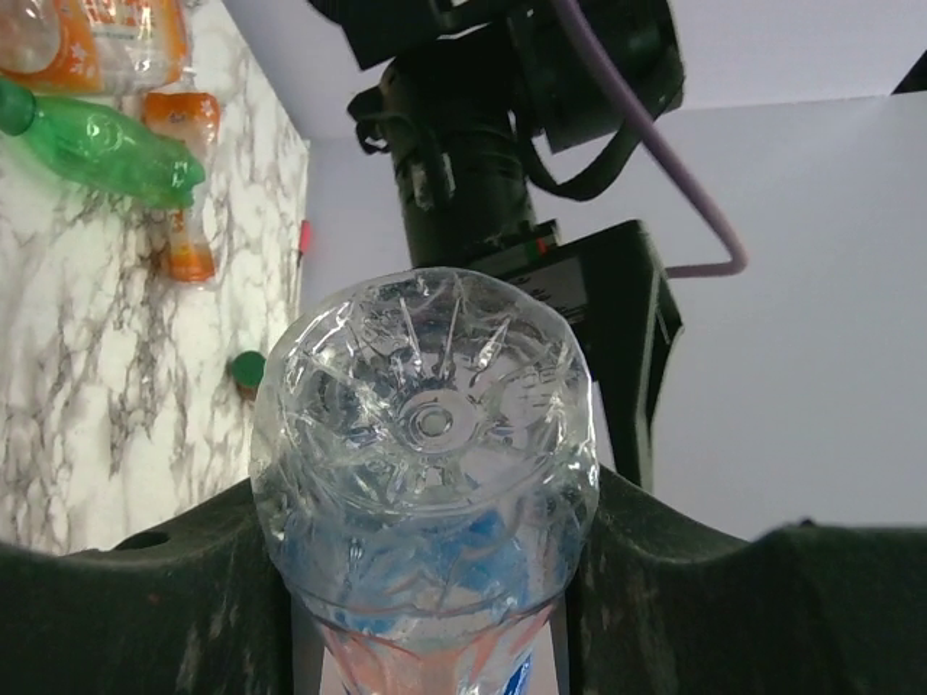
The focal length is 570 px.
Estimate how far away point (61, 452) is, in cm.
41.1
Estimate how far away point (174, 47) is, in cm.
44.0
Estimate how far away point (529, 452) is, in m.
0.086
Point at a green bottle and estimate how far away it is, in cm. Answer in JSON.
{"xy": [89, 144], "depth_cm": 38.8}
